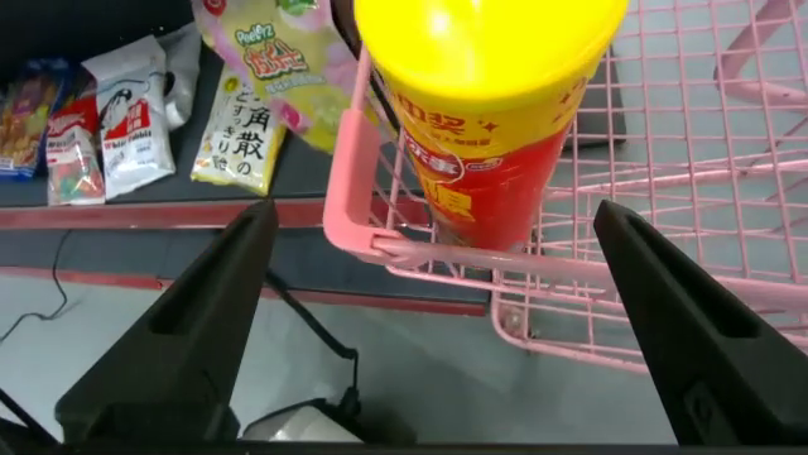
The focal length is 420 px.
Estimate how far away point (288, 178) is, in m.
0.505
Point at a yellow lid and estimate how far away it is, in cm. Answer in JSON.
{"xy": [475, 51], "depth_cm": 9.5}
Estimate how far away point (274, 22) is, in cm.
34.8
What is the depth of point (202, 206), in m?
0.554
